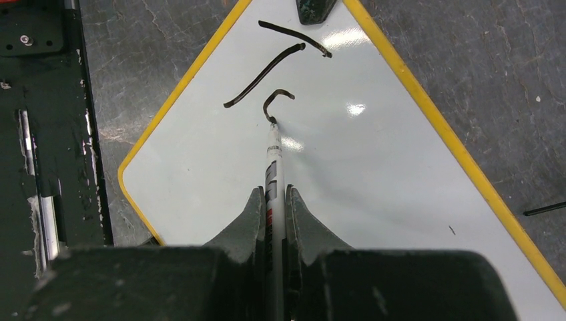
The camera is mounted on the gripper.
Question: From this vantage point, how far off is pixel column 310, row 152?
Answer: Approximately 7.1 inches.

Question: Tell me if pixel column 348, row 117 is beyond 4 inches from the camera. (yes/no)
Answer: Yes.

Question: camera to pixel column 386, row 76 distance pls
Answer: Close to 5.7 inches.

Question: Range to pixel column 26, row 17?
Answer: I'd say 12.3 inches.

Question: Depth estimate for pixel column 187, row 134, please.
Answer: About 8.8 inches.

